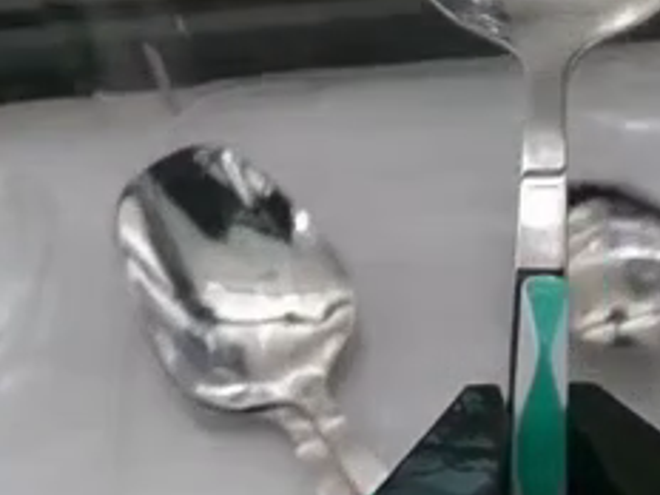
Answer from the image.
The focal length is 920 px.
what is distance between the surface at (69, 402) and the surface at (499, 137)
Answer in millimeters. Somewhere around 116 mm.
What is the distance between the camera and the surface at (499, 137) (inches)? Close to 9 in.
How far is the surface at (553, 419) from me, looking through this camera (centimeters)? Around 9 cm.
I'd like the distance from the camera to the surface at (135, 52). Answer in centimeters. Around 24 cm.
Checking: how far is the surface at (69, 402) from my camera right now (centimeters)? Estimated at 20 cm.
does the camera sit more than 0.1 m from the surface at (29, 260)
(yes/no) yes
